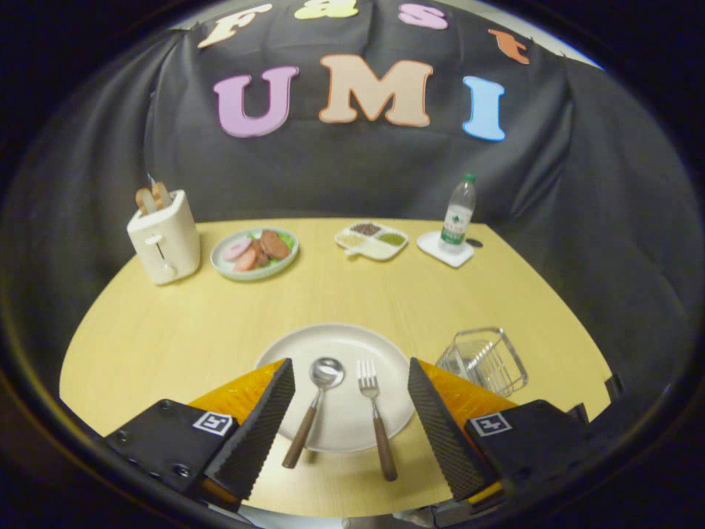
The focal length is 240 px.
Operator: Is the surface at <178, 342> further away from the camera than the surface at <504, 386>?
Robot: Yes
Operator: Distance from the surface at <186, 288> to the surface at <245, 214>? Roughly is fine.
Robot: About 45 centimetres
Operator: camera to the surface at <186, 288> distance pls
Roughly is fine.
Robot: About 43 centimetres
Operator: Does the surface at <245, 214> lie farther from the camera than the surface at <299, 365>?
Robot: Yes
